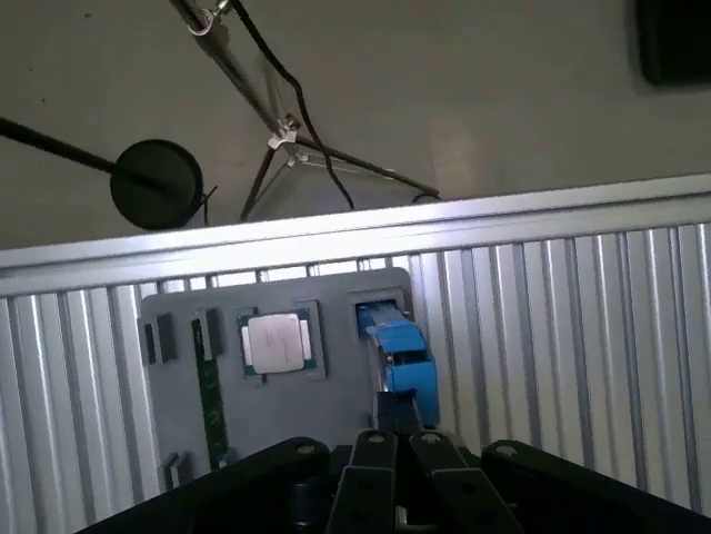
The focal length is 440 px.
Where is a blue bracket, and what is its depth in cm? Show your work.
Pixel: (398, 338)
Opposite edges: (385, 371), (427, 348)
Span in the image = √((427 - 385)² + (371 - 348)²) = 48 px
Real span ≈ 2.2 cm
Distance from the camera = focal length · real span / span in the image = 440 · 2.2 / 48 = 20.2 cm
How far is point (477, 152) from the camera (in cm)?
113.3
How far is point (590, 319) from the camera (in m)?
0.344
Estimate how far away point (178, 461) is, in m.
0.323
